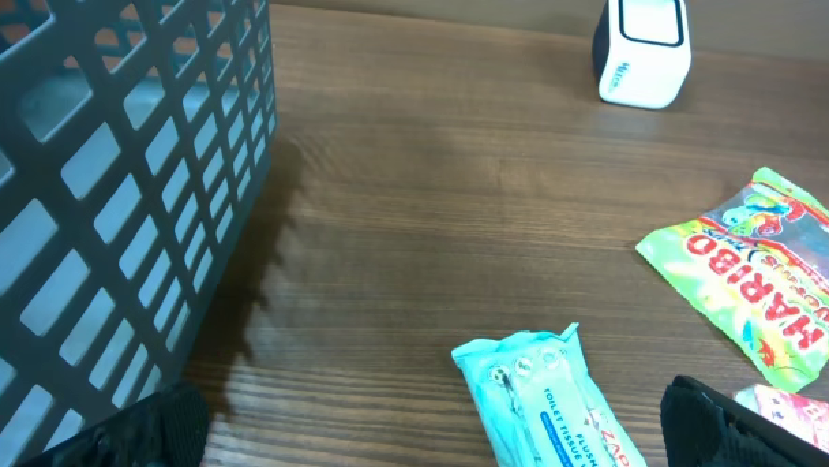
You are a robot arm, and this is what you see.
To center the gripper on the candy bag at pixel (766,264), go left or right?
right
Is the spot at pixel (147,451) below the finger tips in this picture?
yes
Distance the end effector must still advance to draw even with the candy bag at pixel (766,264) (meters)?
0.226 m
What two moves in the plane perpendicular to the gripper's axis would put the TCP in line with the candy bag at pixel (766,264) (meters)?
right: 0.253 m, down: 0.088 m
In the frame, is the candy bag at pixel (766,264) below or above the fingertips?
above
